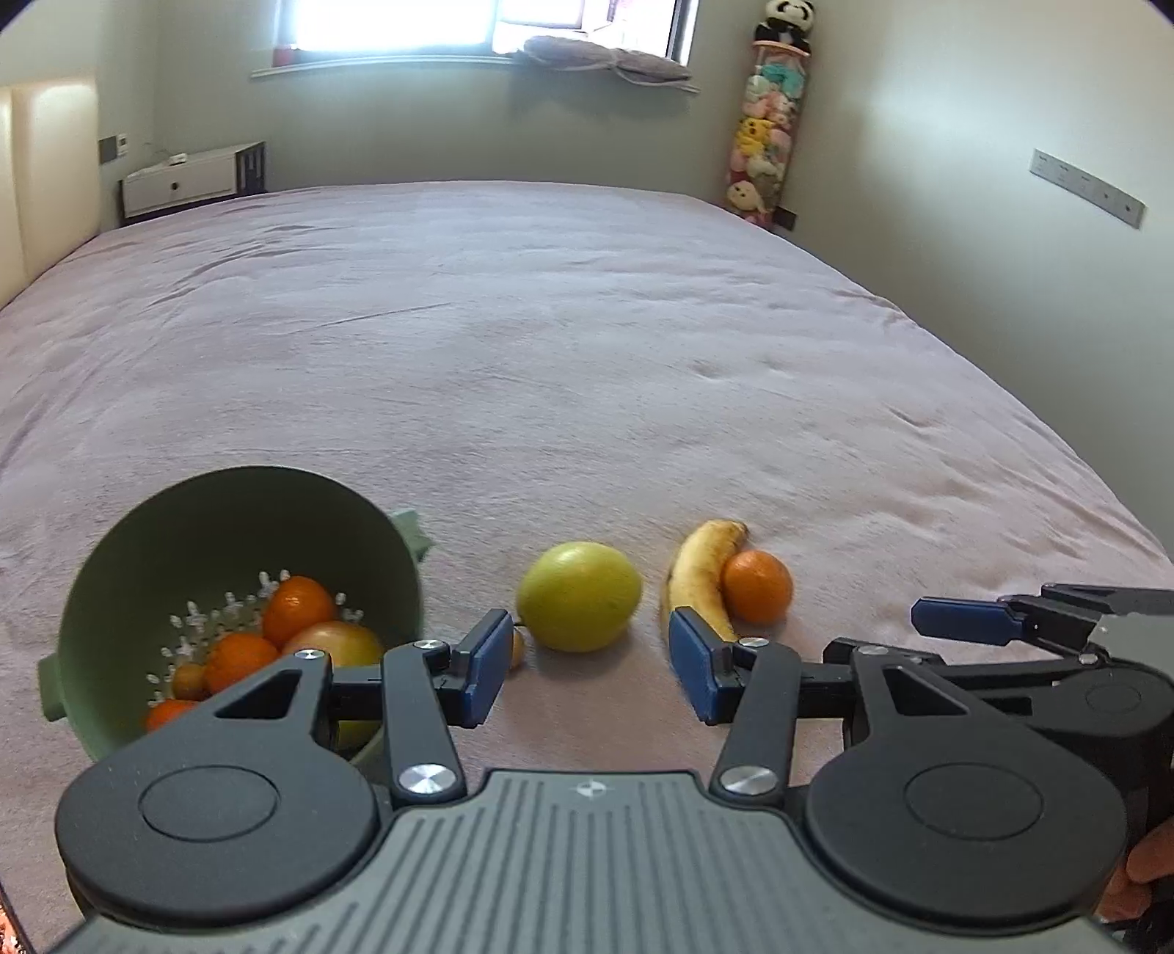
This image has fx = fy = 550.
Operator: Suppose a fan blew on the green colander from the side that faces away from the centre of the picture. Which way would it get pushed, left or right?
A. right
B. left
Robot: A
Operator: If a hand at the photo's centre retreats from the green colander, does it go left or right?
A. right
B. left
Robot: A
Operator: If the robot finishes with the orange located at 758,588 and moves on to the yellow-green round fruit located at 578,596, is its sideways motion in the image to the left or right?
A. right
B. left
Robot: B
